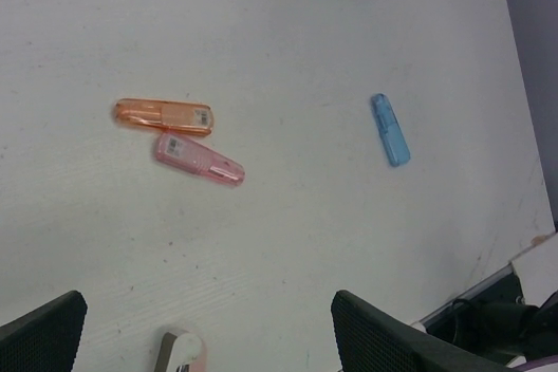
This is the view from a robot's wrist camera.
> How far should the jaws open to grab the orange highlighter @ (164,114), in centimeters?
2.5 centimetres.
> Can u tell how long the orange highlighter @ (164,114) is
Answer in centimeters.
8.6 centimetres.
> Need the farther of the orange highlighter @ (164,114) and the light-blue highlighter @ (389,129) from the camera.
The light-blue highlighter.
